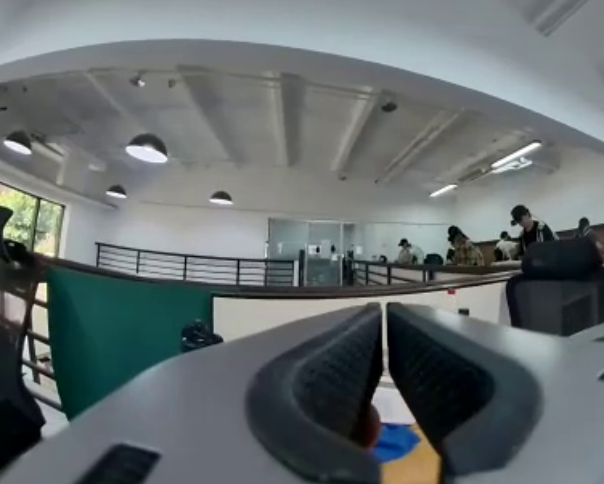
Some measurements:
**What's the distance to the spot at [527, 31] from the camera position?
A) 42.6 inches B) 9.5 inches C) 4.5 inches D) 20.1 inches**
A

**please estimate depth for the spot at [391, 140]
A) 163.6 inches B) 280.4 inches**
A

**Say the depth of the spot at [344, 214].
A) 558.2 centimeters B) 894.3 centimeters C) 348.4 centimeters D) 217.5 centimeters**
A

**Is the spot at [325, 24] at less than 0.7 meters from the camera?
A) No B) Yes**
A

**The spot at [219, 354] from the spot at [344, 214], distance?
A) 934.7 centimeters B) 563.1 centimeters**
B

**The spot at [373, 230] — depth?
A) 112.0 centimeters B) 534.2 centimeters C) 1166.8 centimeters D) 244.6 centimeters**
B

